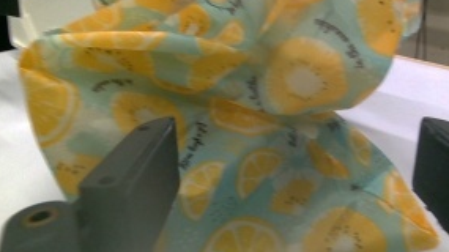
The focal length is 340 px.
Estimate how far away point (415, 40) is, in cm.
149.9
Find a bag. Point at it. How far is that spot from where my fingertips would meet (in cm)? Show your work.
Where the fingertips would meet: pixel (292, 136), depth ≈ 11.2 cm
Bag: pixel (248, 109), depth ≈ 19.3 cm
Ahead = object depth − fingertip depth = 19.3 − 11.2 = 8.1 cm
Right of the fingertips ≈ -1.9 cm
Down from the fingertips ≈ -1.0 cm
Distance = √(ahead² + right² + down²) = √(8.1² + (-1.9)² + (-1.0)²) = 8.4 cm
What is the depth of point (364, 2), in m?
0.165
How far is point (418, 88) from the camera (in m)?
0.409
